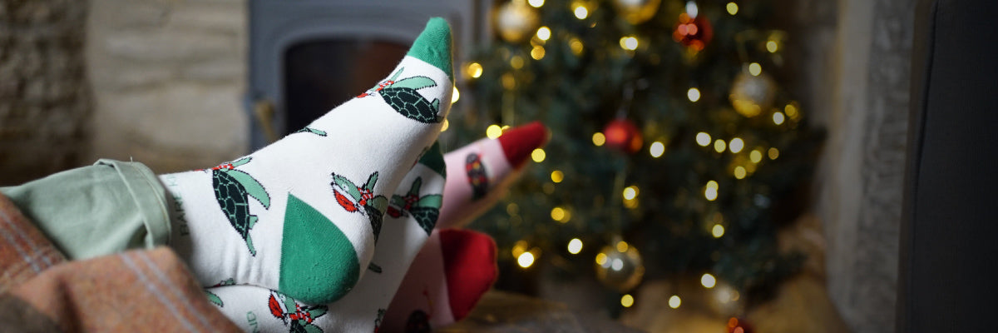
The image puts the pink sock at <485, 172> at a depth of 92 cm.
